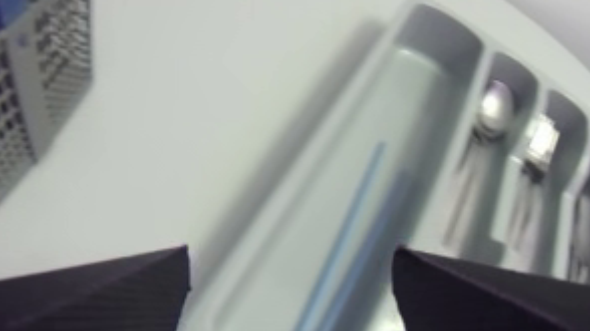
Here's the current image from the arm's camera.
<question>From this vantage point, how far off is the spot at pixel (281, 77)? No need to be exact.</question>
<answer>By my estimate, the spot at pixel (281, 77) is 37 cm from the camera.</answer>
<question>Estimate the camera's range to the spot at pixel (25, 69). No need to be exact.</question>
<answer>From the viewpoint of this photo, the spot at pixel (25, 69) is 20 cm away.</answer>
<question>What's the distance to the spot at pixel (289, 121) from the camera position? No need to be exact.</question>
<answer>From the lens, the spot at pixel (289, 121) is about 34 cm away.</answer>
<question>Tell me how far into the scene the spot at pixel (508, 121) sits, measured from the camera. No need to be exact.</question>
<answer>Along the camera's viewing axis, the spot at pixel (508, 121) is 39 cm out.</answer>
